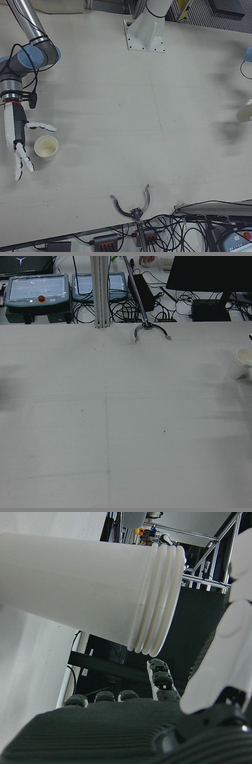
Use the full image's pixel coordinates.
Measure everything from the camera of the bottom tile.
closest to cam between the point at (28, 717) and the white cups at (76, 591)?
white cups at (76, 591)
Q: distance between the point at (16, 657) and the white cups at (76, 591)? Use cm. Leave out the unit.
12.5
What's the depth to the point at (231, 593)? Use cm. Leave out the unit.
8.8
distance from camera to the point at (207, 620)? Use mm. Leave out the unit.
654
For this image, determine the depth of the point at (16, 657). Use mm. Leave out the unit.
235
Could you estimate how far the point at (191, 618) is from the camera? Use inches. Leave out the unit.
25.9
